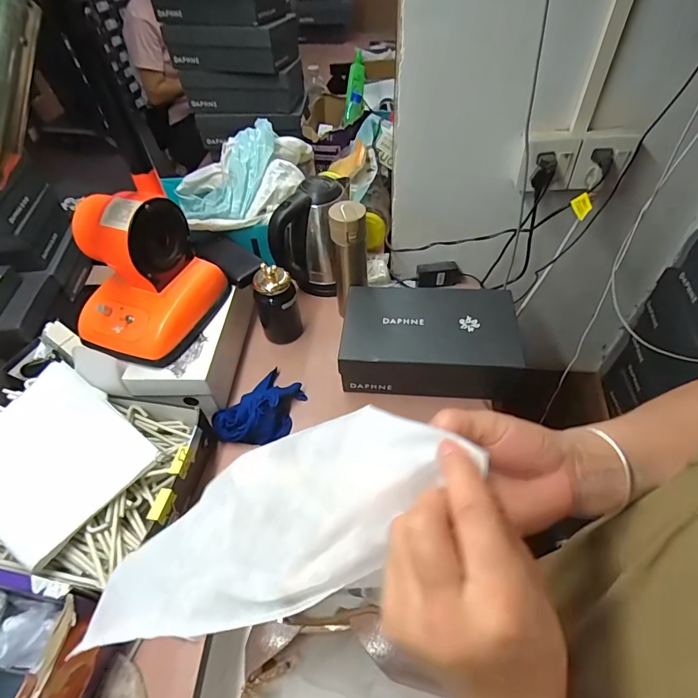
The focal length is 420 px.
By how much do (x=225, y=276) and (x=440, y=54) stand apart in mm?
739

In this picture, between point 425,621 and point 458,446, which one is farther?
point 458,446

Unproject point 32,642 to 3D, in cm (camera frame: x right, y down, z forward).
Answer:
(-33.4, 30.9, 44.1)

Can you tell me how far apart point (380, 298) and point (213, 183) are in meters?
0.44

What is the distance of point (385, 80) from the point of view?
1.33 metres

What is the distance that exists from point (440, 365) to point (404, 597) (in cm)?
51.1

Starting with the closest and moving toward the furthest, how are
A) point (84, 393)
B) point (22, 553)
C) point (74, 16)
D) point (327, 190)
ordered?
point (74, 16), point (22, 553), point (84, 393), point (327, 190)

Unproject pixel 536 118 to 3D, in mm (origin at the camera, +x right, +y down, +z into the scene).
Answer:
(492, -608, 1101)

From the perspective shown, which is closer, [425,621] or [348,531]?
[425,621]

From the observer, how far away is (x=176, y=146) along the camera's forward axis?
186.9 centimetres

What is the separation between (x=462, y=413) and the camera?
0.27 metres

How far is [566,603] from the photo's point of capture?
326 mm

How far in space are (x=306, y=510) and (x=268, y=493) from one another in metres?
0.04

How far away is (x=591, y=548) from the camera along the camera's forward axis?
322mm

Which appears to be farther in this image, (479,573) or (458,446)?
(458,446)

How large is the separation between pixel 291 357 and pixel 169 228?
323mm

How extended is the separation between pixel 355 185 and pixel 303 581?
36.91 inches

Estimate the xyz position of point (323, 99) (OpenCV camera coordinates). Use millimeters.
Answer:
(-73, -701, 1175)

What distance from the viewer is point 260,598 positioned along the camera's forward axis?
0.804 ft

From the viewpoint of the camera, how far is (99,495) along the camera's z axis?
1.858 feet

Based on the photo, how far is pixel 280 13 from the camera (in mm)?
1021

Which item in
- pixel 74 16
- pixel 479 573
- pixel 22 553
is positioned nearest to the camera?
pixel 479 573

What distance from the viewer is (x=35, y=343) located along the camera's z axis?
80.5 centimetres
